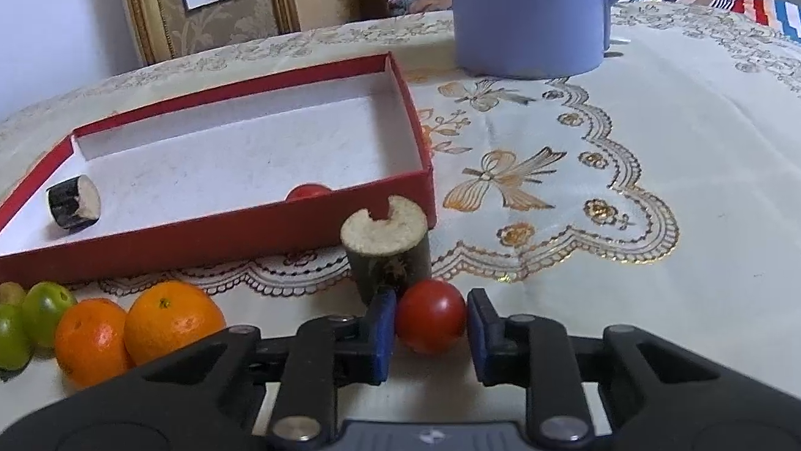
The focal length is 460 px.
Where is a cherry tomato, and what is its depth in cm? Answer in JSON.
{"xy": [312, 192], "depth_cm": 21.8}
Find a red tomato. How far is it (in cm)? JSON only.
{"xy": [431, 313], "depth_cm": 13.1}
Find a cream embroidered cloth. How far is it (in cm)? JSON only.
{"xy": [716, 192], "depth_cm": 22.0}
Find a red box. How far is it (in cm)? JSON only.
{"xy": [193, 178], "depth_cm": 29.2}
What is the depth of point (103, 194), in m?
0.291
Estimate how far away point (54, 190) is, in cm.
23.7
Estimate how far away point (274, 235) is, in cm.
20.7
